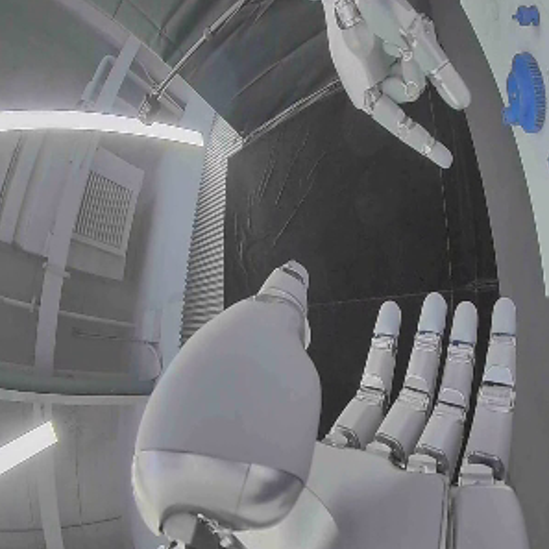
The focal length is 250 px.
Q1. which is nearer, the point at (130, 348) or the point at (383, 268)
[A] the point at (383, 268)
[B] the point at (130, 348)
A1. A

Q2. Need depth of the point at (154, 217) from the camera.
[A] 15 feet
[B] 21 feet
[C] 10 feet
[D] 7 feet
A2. D

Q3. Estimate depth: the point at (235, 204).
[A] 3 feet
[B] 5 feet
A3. B

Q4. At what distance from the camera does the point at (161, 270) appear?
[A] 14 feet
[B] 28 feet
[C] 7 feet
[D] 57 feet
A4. C

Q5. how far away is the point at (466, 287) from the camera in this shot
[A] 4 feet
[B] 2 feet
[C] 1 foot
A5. B

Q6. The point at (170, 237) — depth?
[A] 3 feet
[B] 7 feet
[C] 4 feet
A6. B

